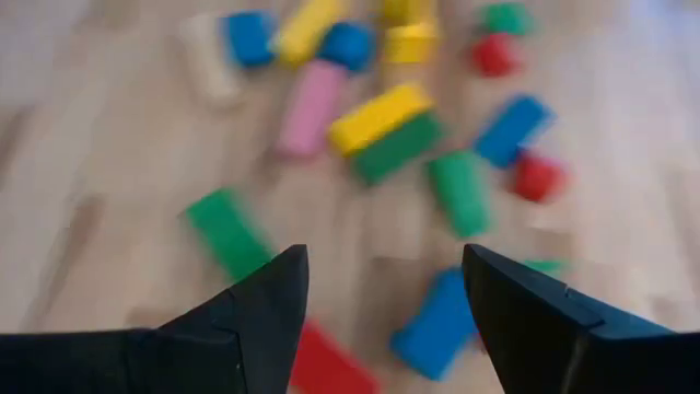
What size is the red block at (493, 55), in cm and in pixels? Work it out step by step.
True size ≈ 3.4 cm
Edge pixels: (488, 36), (500, 76)
Size in the image = √((500 − 488)² + (76 − 36)²) = 42 px
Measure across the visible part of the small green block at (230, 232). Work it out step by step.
True size ≈ 2.7 cm
Edge pixels: (209, 248), (248, 220)
Size in the image = √((248 − 209)² + (248 − 220)²) = 48 px
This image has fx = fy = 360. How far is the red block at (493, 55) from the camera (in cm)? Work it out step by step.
Depth = focal length × true size ÷ size in the image = 360 × 3.4 ÷ 42 = 29.1 cm
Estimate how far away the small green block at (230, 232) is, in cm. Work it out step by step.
Depth = focal length × true size ÷ size in the image = 360 × 2.7 ÷ 48 = 20.3 cm
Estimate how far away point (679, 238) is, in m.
0.284
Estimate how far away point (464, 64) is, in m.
0.303
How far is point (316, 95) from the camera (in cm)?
25.2
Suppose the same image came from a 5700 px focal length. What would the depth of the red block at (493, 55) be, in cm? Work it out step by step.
Depth = focal length × true size ÷ size in the image = 5700 × 3.4 ÷ 42 = 461.4 cm
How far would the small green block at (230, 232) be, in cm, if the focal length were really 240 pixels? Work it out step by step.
Depth = focal length × true size ÷ size in the image = 240 × 2.7 ÷ 48 = 13.5 cm
